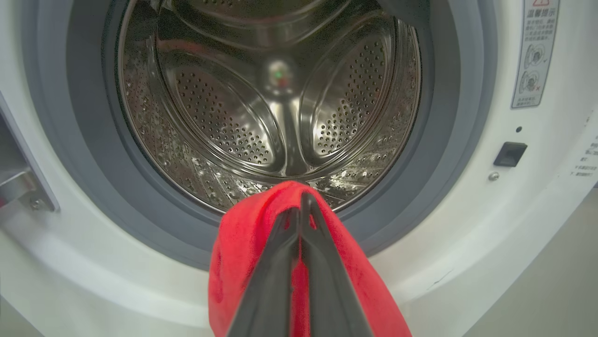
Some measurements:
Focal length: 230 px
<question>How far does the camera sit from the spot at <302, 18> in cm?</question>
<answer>38.0 cm</answer>
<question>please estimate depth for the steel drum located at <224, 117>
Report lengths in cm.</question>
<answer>46.7 cm</answer>
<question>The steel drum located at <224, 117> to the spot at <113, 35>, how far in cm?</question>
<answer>30.3 cm</answer>
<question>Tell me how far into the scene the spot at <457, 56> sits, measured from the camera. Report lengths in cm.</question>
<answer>14.6 cm</answer>
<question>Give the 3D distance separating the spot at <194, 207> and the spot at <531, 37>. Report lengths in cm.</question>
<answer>33.1 cm</answer>
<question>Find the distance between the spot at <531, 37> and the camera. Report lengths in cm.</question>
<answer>14.0 cm</answer>
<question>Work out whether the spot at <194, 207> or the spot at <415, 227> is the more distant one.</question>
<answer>the spot at <194, 207></answer>
